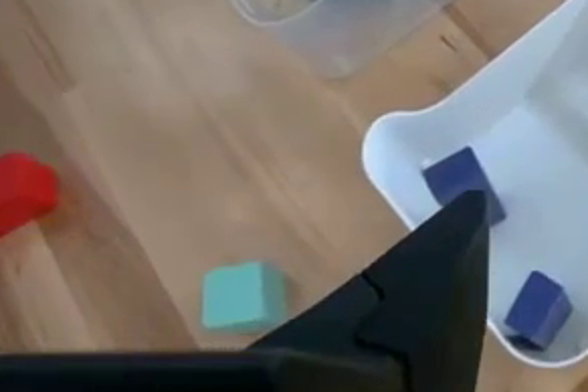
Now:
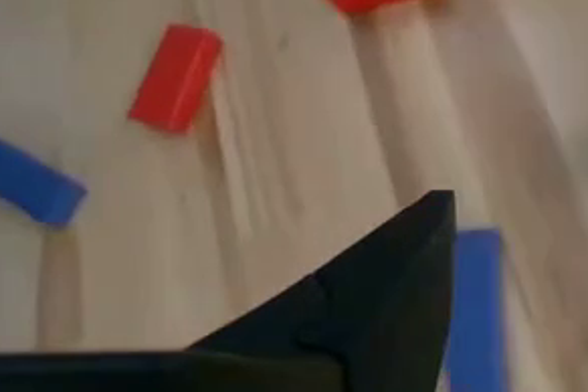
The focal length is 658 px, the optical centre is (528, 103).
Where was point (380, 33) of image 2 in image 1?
[1, 263]
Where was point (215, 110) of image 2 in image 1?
out of view
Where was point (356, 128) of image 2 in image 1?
out of view
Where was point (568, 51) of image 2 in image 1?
[180, 230]
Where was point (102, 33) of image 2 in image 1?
out of view
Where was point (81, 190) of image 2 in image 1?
out of view
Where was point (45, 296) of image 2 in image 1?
out of view
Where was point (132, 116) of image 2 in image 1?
out of view
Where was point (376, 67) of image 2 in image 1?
out of view
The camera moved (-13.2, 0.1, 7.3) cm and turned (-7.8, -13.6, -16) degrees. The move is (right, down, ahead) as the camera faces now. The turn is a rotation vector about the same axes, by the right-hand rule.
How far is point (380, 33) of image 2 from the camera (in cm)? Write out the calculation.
Same point in image 1: (1, 263)
Lens distortion: too large to triangulate
Depth by eye ~ 36.7 cm
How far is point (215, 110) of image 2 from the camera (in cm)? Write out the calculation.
Same point in image 1: out of view, so can't triangulate
Depth by eye ~ 37.3 cm
